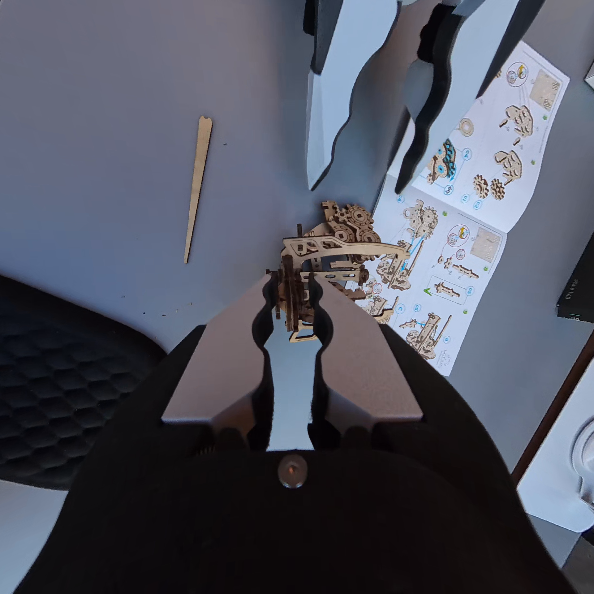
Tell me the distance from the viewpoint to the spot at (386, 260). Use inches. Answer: The depth is 8.8in.
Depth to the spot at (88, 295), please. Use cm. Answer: Roughly 18.1cm from the viewpoint.
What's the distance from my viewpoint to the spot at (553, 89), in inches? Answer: That's 9.1in.
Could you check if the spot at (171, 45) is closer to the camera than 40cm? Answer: Yes.
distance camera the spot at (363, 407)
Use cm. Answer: That's 6.6cm.
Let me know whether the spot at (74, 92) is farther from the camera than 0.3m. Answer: No.
